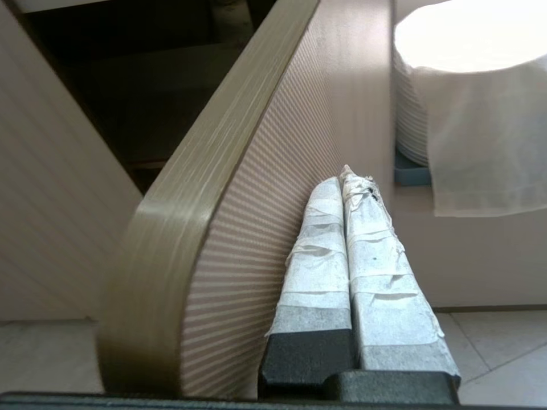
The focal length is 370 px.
Question: Please verify whether the lens is less than 38 cm from the spot at (135, 119). (yes/no)
Answer: no

Question: What's the 3D distance the spot at (434, 206) to the spot at (135, 119) (cm)? Digits only.
Answer: 68.0

Question: If I'm looking through this camera, how far away is the spot at (168, 20) (cm)? Digits only.
Answer: 80.1

Question: How far is the spot at (467, 231) from where the picture was taken (cm)? Digits only.
Answer: 63.1

Question: depth from camera for the spot at (434, 206)
I need it in cm. Digits only.
Answer: 61.6

Question: Report the depth value at the spot at (84, 240). I need it in cm. Digits only.
Answer: 76.9

Question: depth from camera for the spot at (93, 134)
I need it in cm. Digits only.
Answer: 55.2

Question: Guess how far the spot at (465, 236) is from the lens. I need it in cm. Digits only.
Answer: 64.4

